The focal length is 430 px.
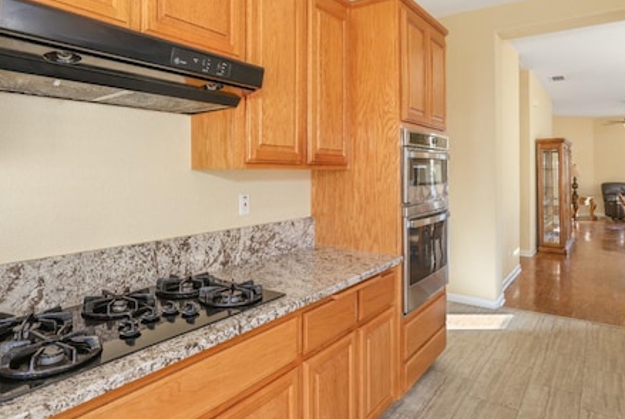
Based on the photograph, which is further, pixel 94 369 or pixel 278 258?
pixel 278 258

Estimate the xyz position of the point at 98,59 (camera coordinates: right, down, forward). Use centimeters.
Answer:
(-62, -44, 129)

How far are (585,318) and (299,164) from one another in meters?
3.35

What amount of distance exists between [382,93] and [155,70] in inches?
53.8

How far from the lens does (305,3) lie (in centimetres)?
218

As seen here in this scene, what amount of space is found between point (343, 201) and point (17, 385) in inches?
74.9

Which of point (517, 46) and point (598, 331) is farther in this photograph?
point (517, 46)

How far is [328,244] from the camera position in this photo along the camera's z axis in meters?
2.73

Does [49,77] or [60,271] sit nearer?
[49,77]

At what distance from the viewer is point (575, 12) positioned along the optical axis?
3.69 meters

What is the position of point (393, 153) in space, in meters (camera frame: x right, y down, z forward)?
(0.46, -0.31, 2.40)

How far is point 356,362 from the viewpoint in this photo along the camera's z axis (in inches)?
80.4

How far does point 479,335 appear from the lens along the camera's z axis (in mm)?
3580

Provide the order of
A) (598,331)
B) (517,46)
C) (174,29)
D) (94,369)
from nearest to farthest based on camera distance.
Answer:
(94,369) → (174,29) → (598,331) → (517,46)

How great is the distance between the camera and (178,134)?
1990mm

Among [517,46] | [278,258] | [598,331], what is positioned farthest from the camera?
[517,46]

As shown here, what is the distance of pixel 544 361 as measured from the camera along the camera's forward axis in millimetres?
3065

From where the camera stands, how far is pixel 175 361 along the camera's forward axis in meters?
1.18

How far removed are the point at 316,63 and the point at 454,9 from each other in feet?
8.88

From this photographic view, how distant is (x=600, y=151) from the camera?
11.3 m

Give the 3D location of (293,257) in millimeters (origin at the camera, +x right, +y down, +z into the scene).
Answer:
(-99, 270, 2452)

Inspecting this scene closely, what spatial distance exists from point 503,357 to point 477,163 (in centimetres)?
194

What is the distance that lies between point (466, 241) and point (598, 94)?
237 inches
